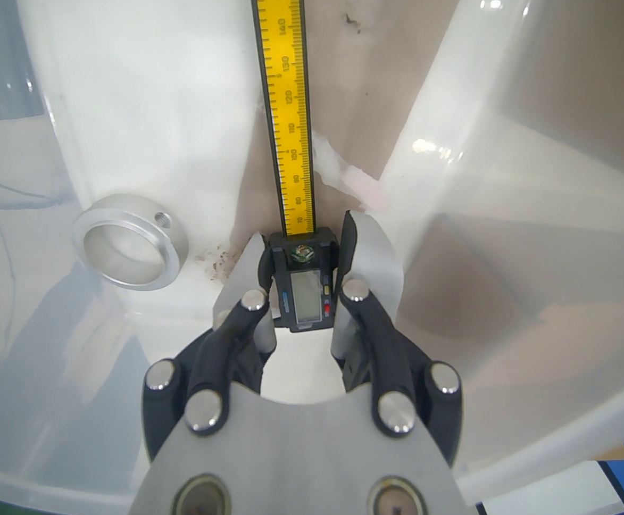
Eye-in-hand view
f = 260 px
The estimated depth of the point at (342, 290) from the camera is 8.9 cm.
The point at (103, 503) lies at a distance from the digital caliper @ (289, 128) of about 17.6 cm.
The distance from the point at (424, 250) to the point at (53, 13) is 17.7 cm.
The point at (307, 107) is at a depth of 8.2 cm.
The z-distance from the camera to the digital caliper @ (289, 128) is 8.5 cm.
Going straight from the point at (342, 290) to the point at (124, 202) covers 10.0 cm.
